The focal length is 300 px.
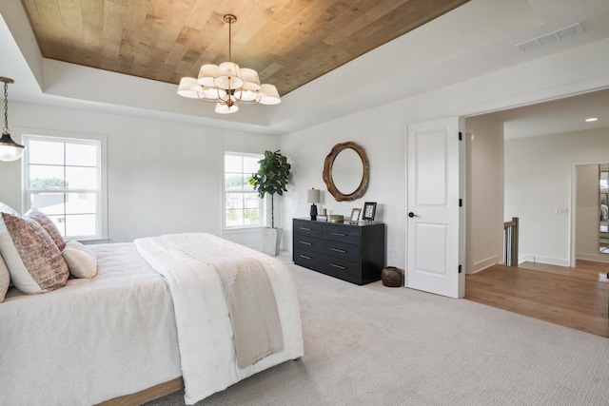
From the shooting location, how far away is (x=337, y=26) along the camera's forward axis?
9.44ft

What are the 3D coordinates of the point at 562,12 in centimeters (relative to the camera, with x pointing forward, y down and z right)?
(208, -133, 180)

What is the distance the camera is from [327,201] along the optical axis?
16.9ft

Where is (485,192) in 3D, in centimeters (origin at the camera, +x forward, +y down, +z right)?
(495, -17, 301)

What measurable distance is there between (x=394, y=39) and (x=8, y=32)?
336 centimetres

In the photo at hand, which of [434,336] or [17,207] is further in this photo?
[17,207]

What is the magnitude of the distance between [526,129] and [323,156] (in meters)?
3.96

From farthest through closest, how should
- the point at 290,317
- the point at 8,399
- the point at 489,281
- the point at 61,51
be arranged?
the point at 489,281
the point at 61,51
the point at 290,317
the point at 8,399

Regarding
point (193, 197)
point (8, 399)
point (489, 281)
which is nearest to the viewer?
point (8, 399)

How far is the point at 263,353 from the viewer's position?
1.85 meters

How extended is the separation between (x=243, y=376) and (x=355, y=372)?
0.74 m

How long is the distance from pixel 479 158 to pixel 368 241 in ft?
8.01

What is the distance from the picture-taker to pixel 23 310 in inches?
55.8

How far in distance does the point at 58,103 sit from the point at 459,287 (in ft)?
18.0

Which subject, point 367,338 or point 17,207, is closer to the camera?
point 367,338

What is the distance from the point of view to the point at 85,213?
14.2 feet

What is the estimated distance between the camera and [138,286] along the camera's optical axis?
168 cm

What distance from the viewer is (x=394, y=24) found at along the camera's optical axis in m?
2.88

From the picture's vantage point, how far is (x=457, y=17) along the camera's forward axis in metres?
2.68

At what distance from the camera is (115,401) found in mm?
1569

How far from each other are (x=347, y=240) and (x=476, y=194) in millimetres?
2329

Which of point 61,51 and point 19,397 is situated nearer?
point 19,397

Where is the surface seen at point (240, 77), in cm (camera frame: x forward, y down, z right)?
(251, -106, -54)
